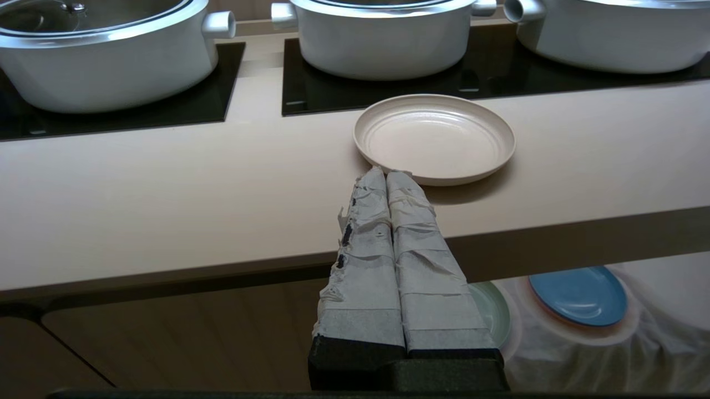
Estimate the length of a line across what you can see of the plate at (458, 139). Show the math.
Real size ≈ 19.1 cm
Endpoints: (354, 139), (515, 139)
Size in the image = 515 - 354 = 161 px
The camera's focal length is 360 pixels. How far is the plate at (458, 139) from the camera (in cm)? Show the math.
Distance = focal length · real size / size in the image = 360 · 19.1 / 161 = 42.7 cm
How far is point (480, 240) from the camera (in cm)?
34.9
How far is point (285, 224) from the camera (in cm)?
36.1
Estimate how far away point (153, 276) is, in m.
0.32
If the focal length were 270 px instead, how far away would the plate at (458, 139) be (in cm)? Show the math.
Distance = focal length · real size / size in the image = 270 · 19.1 / 161 = 32.0 cm
